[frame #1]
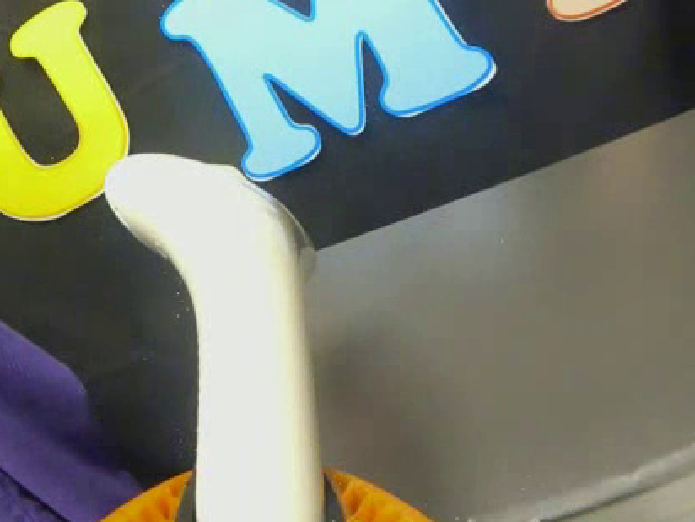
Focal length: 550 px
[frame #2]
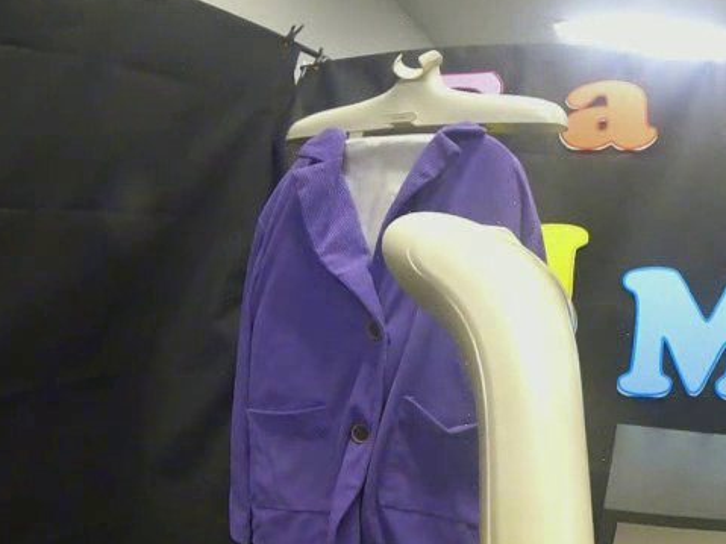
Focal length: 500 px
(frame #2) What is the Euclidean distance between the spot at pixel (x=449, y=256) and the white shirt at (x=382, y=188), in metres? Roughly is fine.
0.47 m

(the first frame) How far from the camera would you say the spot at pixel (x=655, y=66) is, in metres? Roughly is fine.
0.66 m

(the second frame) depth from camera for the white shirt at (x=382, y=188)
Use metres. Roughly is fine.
0.61 m

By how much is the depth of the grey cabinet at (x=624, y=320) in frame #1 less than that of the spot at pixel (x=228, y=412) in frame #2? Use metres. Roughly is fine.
0.84 m

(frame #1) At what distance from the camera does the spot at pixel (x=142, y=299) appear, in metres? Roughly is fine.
0.75 m

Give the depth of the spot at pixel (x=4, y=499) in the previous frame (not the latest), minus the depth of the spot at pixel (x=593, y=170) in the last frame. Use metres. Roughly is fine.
-0.74 m

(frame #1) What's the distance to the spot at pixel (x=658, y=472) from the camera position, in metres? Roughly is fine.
0.22 m

